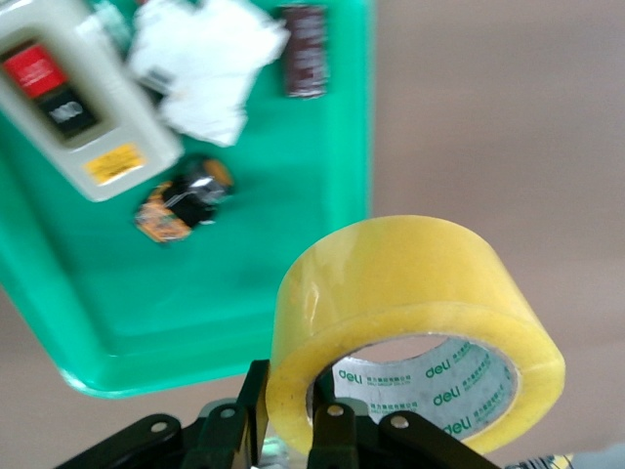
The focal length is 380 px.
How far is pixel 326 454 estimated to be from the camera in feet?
0.294

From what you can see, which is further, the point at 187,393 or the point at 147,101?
the point at 187,393

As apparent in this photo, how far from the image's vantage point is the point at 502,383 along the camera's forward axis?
0.151 meters

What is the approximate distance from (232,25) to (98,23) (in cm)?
7.1

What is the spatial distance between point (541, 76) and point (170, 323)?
0.371 meters

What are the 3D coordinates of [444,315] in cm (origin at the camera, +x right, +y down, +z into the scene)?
(3.9, 2.3, 11.4)

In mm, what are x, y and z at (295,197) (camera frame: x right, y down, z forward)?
(-16, -32, 300)

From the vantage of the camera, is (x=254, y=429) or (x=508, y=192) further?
(x=508, y=192)

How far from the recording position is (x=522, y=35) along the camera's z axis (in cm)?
26.7

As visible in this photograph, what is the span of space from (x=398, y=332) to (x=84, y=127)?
0.621 ft

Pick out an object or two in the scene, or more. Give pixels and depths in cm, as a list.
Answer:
- tape (410, 293): 11.5 cm

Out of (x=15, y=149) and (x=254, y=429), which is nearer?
(x=254, y=429)

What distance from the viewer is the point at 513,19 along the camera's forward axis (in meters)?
0.260

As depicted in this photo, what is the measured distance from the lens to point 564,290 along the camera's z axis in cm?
43.7

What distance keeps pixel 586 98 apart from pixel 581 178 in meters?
0.078

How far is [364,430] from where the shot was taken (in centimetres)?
11.5

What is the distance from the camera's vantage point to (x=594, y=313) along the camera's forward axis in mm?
474

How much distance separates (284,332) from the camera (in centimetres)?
13.6
